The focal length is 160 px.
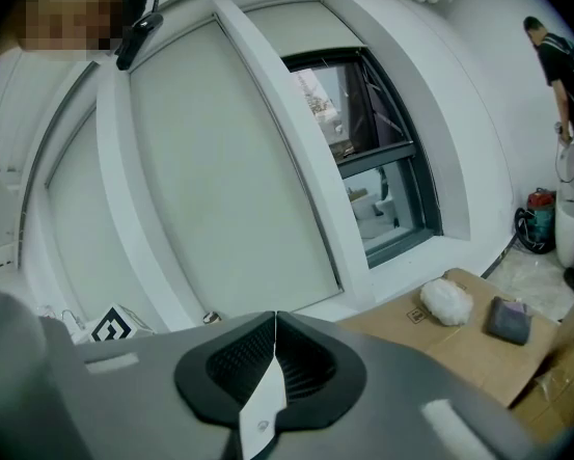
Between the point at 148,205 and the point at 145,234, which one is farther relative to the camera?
the point at 148,205

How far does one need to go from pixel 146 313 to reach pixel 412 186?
2.122 meters

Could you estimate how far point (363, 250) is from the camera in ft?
1.996

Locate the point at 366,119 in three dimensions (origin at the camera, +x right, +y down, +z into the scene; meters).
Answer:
(0.680, -0.932, 1.114)

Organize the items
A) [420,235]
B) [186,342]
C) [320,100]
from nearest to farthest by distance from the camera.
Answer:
1. [186,342]
2. [420,235]
3. [320,100]

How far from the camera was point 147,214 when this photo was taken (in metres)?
0.656

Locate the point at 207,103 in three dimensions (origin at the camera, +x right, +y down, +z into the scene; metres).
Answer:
(-0.422, -0.701, 0.668)

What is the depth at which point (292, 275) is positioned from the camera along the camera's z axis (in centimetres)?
79.2

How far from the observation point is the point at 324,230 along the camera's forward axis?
75.5 centimetres

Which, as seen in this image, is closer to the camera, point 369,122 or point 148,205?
point 148,205

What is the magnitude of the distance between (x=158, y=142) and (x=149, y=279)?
0.773 meters

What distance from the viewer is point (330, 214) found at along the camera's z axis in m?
0.586

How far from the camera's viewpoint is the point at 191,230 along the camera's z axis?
0.738 metres

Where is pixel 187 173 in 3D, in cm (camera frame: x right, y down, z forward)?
(-51.3, -29.9, 70.8)

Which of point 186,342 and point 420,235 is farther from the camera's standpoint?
point 420,235

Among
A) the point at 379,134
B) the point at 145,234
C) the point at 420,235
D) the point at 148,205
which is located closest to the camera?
the point at 145,234

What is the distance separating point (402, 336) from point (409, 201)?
113.8 cm

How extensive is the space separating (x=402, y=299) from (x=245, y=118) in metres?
1.047

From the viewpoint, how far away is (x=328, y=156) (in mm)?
557

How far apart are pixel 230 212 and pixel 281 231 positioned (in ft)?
0.877

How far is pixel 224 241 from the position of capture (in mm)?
754

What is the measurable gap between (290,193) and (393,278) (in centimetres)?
72.1

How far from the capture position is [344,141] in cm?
153.4
